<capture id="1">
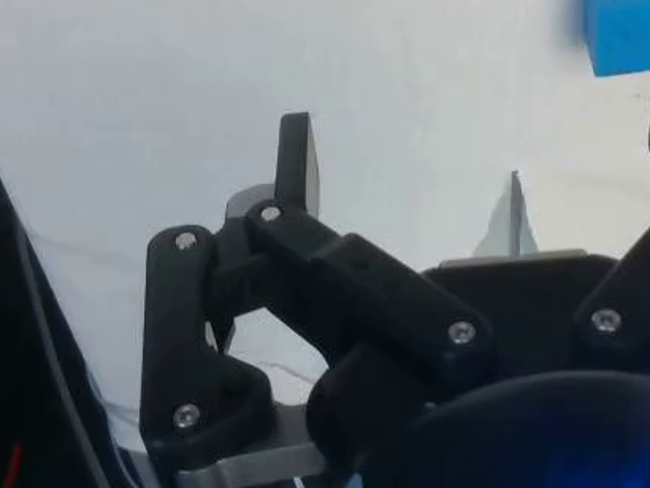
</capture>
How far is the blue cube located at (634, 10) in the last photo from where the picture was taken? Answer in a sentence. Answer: The photo places the blue cube located at (634, 10) in the last photo at a depth of 53.6 cm.
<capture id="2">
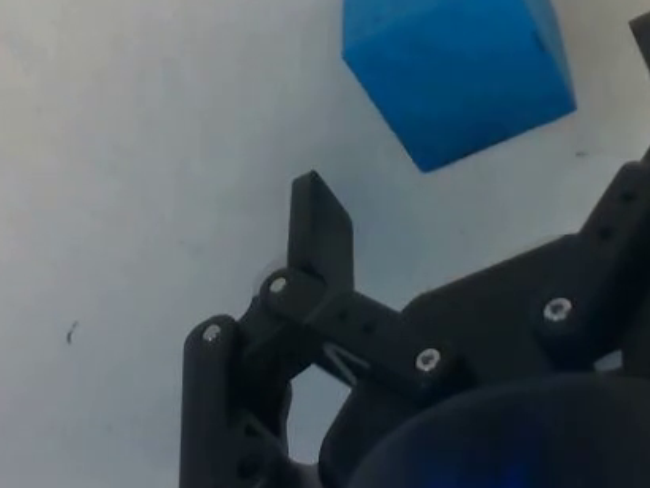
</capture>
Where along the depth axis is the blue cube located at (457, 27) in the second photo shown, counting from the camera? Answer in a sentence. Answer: The depth of the blue cube located at (457, 27) in the second photo shown is 24.5 cm.
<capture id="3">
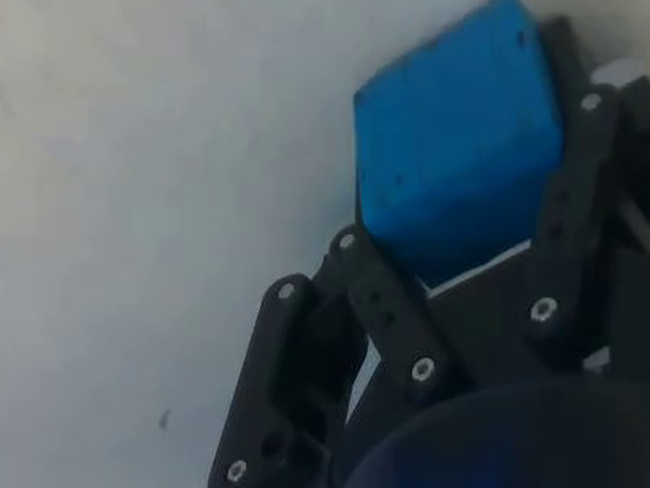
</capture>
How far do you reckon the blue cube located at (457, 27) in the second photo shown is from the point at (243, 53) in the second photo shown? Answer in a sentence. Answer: In the real scene, the blue cube located at (457, 27) in the second photo shown and the point at (243, 53) in the second photo shown are separated by 9.1 cm, point to point.
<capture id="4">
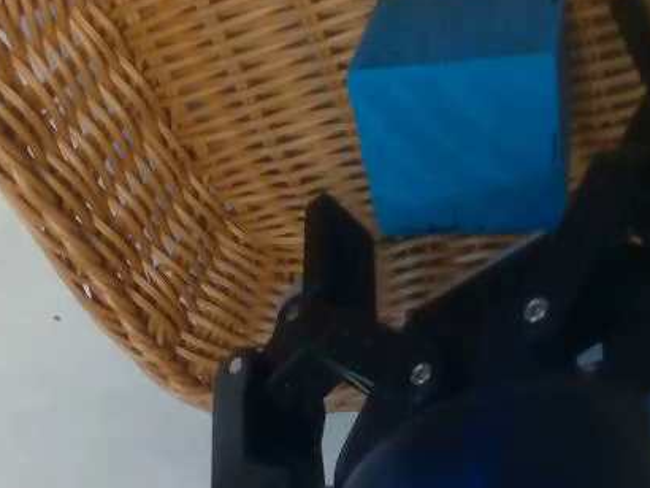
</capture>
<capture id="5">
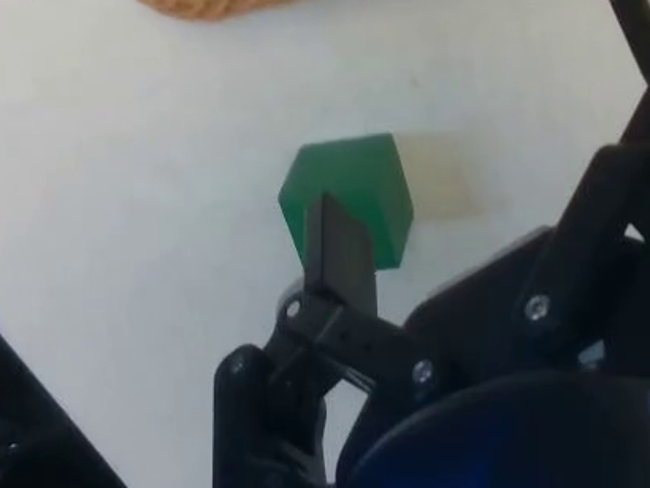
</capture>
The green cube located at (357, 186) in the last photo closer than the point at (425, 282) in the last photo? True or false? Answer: True
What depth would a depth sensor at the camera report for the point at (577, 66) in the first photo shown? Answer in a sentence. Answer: The point at (577, 66) in the first photo shown has a depth from the camera of 62.5 cm.
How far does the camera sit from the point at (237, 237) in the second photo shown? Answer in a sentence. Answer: The point at (237, 237) in the second photo shown lies at roughly 37.1 cm from the camera.
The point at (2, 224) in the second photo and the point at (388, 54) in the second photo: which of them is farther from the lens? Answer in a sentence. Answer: Between the point at (2, 224) in the second photo and the point at (388, 54) in the second photo, the more distant from the lens is the point at (2, 224) in the second photo.
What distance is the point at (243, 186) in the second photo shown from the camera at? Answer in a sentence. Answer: Seen from the camera, the point at (243, 186) in the second photo shown lies at a depth of 35.3 cm.
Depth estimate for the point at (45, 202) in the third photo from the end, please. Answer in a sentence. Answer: The point at (45, 202) in the third photo from the end is at a depth of 30.4 cm.
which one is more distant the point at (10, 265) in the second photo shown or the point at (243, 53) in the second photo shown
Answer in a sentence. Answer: Between the point at (10, 265) in the second photo shown and the point at (243, 53) in the second photo shown, the one lying at greater depth is the point at (10, 265) in the second photo shown.
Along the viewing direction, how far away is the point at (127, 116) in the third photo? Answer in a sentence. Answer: The camera is separated from the point at (127, 116) in the third photo by 27.5 cm.
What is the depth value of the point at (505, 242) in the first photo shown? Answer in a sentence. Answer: The z-distance from the camera to the point at (505, 242) in the first photo shown is 74.2 cm.
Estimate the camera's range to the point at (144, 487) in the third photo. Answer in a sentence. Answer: Measured from the camera, the point at (144, 487) in the third photo is 44.8 cm away.
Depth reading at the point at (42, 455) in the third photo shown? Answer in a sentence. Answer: The photo places the point at (42, 455) in the third photo shown at a depth of 42.8 cm.
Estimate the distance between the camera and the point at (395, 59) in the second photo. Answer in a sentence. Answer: The depth of the point at (395, 59) in the second photo is 25.3 cm.
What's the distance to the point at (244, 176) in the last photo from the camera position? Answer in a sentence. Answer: The z-distance from the camera to the point at (244, 176) in the last photo is 51.6 cm.
